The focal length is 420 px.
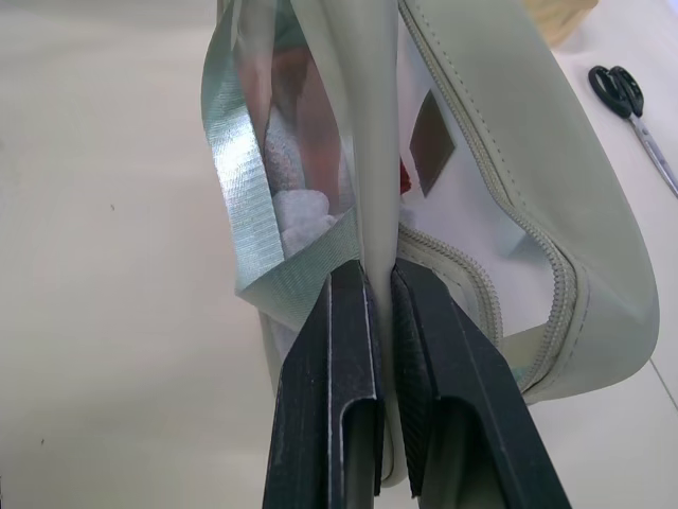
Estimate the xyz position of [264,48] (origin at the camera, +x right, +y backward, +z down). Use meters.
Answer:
(-0.027, -0.160, -0.079)

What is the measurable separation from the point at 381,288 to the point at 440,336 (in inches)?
0.82

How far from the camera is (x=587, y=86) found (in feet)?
1.387

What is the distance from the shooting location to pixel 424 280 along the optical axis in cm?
7.9

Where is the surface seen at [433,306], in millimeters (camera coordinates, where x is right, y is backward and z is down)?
(17, -72, 9)

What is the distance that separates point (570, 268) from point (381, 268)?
0.044m

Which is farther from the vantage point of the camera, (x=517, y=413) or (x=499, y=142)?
(x=499, y=142)

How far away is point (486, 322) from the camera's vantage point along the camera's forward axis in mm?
90

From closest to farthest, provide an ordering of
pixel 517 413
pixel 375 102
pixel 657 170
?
pixel 517 413 < pixel 375 102 < pixel 657 170

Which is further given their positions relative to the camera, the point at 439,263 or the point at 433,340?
the point at 439,263

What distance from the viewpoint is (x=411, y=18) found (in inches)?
4.24

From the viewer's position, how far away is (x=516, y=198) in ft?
0.341

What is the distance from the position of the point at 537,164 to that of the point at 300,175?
76mm

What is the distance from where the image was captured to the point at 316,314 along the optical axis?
73mm

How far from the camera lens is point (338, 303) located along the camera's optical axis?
0.240ft

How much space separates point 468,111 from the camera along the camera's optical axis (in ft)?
0.349

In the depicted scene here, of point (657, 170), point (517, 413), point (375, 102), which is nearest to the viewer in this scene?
point (517, 413)

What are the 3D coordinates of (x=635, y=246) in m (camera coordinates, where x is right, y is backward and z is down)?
(0.076, -0.105, -0.002)

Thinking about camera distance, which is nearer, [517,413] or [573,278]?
[517,413]

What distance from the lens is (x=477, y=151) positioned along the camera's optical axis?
0.105 meters

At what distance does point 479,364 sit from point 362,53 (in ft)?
0.217

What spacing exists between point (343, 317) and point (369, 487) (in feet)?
0.084

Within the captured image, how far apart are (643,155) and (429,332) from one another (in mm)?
442
